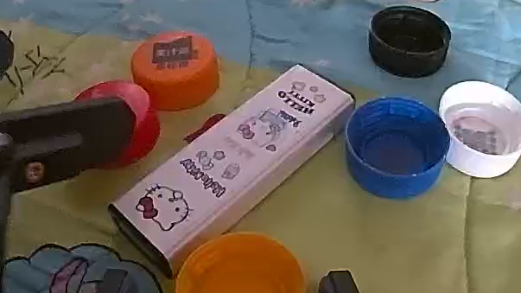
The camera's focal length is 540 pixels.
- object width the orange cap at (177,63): 1 inch
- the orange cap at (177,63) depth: 7 inches
